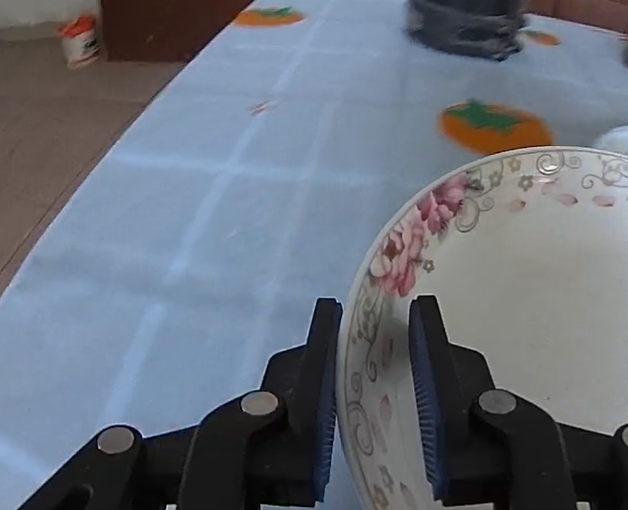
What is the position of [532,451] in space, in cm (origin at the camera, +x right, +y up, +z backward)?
(3.3, -3.2, -6.4)

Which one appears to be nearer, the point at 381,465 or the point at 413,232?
the point at 381,465

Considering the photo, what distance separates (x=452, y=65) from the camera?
1.361ft

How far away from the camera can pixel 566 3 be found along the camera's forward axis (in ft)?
5.560

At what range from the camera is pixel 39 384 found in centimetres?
18.7

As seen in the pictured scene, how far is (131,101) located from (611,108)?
2152 millimetres

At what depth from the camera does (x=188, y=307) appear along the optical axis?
22.1 cm

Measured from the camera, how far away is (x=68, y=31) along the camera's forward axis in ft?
7.650

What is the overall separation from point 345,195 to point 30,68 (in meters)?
3.051

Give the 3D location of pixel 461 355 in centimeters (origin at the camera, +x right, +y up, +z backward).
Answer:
(3.0, -2.2, -9.5)

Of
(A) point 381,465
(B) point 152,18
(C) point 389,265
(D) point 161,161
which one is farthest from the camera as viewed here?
(B) point 152,18

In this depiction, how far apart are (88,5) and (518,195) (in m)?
3.013

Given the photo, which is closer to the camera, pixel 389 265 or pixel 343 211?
pixel 389 265

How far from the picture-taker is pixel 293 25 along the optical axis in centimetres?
49.2

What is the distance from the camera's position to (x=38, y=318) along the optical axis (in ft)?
0.697

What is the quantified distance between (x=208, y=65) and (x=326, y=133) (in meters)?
0.170

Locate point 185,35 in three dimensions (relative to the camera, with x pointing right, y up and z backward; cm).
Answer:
(-70.3, 111.7, -221.7)

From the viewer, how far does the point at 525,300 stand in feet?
0.495

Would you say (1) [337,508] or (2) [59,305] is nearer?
(1) [337,508]

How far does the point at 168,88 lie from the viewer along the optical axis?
0.381 m

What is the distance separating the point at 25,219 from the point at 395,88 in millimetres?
1599

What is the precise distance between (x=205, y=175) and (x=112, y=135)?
183.1cm

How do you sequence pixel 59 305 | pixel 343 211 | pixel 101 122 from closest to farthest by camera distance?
1. pixel 59 305
2. pixel 343 211
3. pixel 101 122
